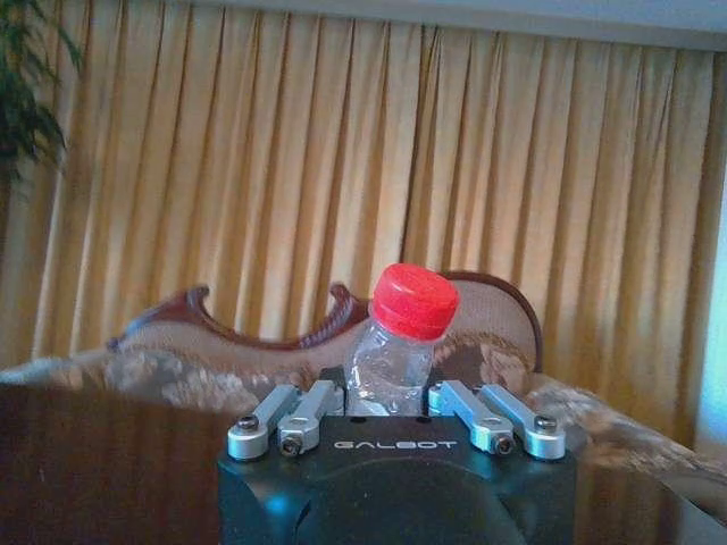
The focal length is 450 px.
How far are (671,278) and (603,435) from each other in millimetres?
1617

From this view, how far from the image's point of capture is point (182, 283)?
7.598 ft

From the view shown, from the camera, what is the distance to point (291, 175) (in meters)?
2.314

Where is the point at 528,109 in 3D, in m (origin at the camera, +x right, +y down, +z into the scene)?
(0.882, -0.861, 2.296)

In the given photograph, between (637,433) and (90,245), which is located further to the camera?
(90,245)

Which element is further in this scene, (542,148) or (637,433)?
(542,148)

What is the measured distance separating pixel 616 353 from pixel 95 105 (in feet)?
9.880

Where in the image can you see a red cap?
[415,302]

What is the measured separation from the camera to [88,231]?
235.2cm

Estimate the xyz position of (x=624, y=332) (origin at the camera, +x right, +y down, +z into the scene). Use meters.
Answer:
(1.347, 0.290, 2.243)

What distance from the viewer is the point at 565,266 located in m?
2.268

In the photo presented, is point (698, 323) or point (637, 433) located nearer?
point (637, 433)

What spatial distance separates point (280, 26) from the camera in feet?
7.652

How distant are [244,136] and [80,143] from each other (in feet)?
2.944

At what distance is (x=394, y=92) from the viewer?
7.507 ft

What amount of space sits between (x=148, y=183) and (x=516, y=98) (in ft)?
6.511

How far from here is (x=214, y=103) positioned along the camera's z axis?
234.1cm

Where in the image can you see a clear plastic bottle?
(394,353)

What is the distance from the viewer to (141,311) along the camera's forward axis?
2343 millimetres
